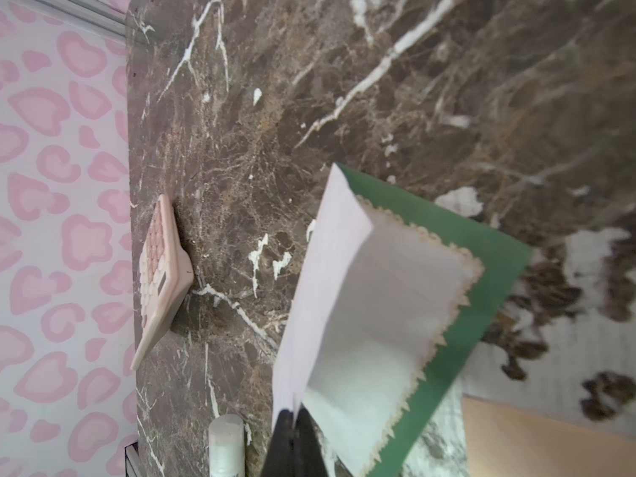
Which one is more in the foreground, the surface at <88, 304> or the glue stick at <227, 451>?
glue stick at <227, 451>
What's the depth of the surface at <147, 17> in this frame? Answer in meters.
0.367
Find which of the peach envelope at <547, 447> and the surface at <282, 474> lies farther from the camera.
peach envelope at <547, 447>
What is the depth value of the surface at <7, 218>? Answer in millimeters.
391
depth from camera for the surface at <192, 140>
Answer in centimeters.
26.9
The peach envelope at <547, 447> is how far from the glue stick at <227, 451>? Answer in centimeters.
18.4
